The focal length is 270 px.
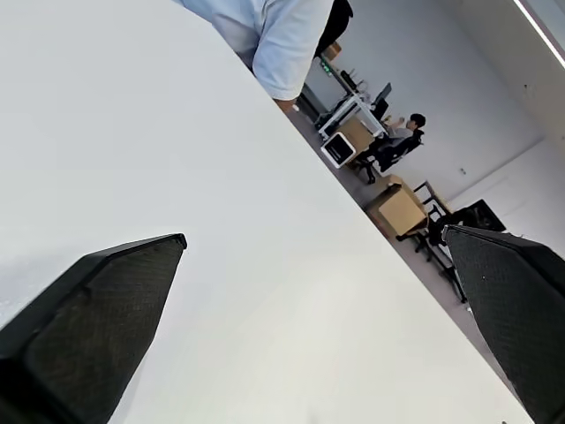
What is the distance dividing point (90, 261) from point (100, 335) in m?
0.02

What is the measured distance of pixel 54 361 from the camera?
4.8cm

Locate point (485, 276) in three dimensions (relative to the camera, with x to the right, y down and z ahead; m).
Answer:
(0.057, 0.015, 0.079)

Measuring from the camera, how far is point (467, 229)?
0.298 feet

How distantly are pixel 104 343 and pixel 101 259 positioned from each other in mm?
19

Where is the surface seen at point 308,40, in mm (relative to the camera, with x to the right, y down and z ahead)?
(42, -493, 707)

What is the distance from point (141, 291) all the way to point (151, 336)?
0.63 inches

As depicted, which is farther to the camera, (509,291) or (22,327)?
(509,291)

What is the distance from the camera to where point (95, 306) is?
0.06 meters

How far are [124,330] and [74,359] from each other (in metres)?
0.02

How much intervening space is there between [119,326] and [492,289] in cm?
10.0

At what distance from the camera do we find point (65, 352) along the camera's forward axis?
0.167 ft

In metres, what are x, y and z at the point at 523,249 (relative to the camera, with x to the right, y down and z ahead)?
(0.058, 0.006, 0.067)

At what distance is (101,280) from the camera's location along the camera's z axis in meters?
0.06

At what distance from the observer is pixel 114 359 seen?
6.4 centimetres

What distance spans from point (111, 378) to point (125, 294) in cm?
1.9

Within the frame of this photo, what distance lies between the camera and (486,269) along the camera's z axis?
78 millimetres

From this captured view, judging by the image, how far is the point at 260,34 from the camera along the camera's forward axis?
2.388ft

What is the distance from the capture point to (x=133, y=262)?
2.87 inches
